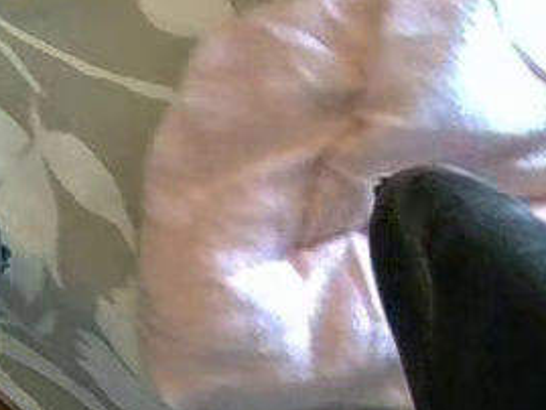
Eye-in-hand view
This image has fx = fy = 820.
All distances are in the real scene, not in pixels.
What's the spatial distance between point (51, 262) and point (484, 5)? Use a full sentence. Point (51, 262) and point (484, 5) are 13.8 cm apart.
How much extra distance from the camera does point (23, 153) have compared with point (484, 5)? Use a full sentence. Point (23, 153) sits deeper in the scene than point (484, 5), by 6.6 cm.
Work out which of point (335, 212) and point (189, 43) is closer to the camera. Use a full sentence. Of point (335, 212) and point (189, 43), the one in front from the camera's view is point (335, 212).
depth of point (98, 327)
Use a full sentence. The distance from the camera to point (98, 327) comes out to 23.4 cm.
depth check: point (51, 262) vs point (392, 88), which is farther
Use a full sentence. Between point (51, 262) and point (392, 88), the object deeper in the scene is point (51, 262).
